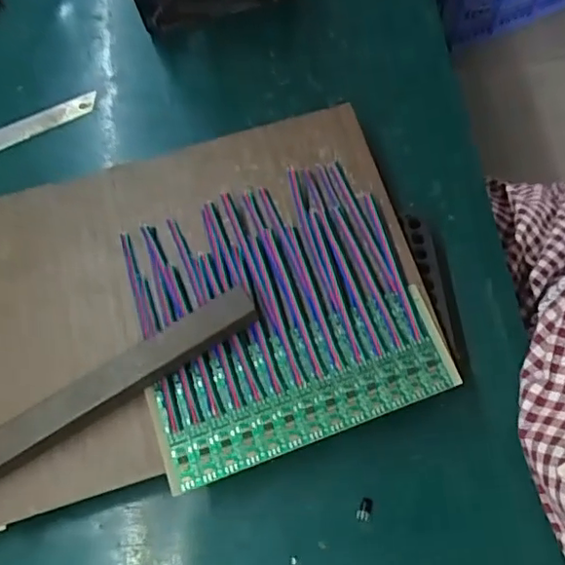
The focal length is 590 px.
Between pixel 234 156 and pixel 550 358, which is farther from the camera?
pixel 234 156

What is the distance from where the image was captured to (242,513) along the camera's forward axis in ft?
1.10

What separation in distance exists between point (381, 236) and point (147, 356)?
0.15m

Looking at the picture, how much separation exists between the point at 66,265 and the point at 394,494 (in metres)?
0.24

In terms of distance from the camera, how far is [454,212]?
402 mm

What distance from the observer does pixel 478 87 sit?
4.573ft

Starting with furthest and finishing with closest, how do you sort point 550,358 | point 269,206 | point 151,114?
point 151,114
point 269,206
point 550,358

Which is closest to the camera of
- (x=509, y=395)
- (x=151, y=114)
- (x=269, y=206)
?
(x=509, y=395)

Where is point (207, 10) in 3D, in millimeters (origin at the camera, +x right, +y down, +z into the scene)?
(-57, -213, 485)

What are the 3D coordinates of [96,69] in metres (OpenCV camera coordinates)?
(-0.141, -0.163, 0.481)

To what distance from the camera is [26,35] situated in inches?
19.88

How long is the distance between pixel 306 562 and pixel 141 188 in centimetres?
24.7

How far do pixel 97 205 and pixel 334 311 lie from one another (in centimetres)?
16.7

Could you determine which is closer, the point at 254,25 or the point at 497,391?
the point at 497,391

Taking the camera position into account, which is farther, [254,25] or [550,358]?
[254,25]

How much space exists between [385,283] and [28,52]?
0.35 m

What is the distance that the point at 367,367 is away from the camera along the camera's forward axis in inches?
12.96

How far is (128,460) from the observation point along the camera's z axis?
325 mm

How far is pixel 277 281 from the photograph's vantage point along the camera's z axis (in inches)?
14.05

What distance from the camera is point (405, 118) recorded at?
43.9 cm

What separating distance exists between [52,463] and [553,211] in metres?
0.41

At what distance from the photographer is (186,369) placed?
0.34 metres

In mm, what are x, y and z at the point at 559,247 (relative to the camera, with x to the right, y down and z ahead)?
(218, -27, 450)
